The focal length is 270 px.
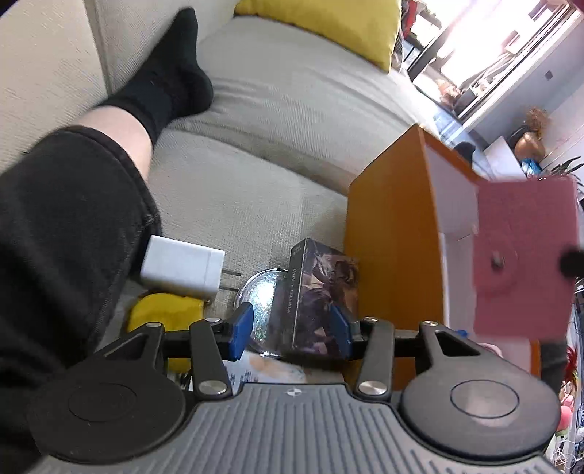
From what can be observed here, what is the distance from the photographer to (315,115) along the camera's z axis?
334 mm

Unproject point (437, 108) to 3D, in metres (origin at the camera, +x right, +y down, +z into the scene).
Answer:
(1.420, -1.403, 2.231)

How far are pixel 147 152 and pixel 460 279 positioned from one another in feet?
1.28

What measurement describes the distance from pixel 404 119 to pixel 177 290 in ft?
1.68

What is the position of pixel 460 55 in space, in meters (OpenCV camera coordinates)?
(1.985, -2.327, 2.229)

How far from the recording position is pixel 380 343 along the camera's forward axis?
85 mm

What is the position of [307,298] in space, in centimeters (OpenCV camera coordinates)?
(0.8, 3.4, 19.0)

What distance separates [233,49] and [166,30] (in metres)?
0.15

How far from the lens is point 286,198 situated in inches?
10.17

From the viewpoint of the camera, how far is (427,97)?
224.9cm

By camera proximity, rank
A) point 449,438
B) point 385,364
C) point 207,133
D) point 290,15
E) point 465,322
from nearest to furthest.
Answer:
point 449,438 → point 385,364 → point 207,133 → point 465,322 → point 290,15

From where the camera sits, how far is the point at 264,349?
0.18m

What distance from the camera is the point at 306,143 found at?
298mm

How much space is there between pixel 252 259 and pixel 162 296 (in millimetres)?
78

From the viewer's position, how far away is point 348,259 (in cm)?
22.2

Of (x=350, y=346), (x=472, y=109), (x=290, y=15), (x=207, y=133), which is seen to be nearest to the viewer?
(x=350, y=346)

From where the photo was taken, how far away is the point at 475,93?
7.355 feet

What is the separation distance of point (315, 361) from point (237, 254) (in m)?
0.10

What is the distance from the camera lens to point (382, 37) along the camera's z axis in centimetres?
54.7

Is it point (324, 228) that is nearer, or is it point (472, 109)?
point (324, 228)

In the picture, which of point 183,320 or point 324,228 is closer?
point 183,320

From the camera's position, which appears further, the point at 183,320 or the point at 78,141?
the point at 183,320

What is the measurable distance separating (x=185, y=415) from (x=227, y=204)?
19.3 cm
